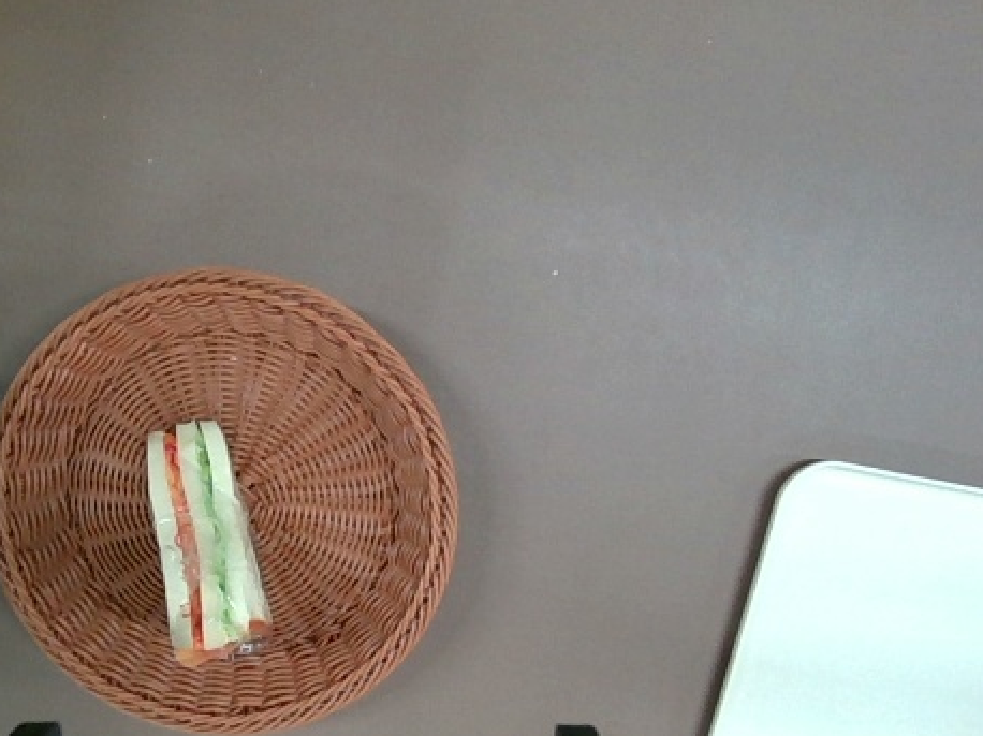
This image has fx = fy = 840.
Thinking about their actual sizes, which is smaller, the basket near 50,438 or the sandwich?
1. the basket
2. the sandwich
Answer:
2.
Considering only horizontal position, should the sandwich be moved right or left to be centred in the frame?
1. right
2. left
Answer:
1.
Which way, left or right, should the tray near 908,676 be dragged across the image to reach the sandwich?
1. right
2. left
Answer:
2.
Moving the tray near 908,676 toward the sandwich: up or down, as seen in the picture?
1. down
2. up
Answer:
2.
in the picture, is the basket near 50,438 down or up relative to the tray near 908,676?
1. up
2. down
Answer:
1.
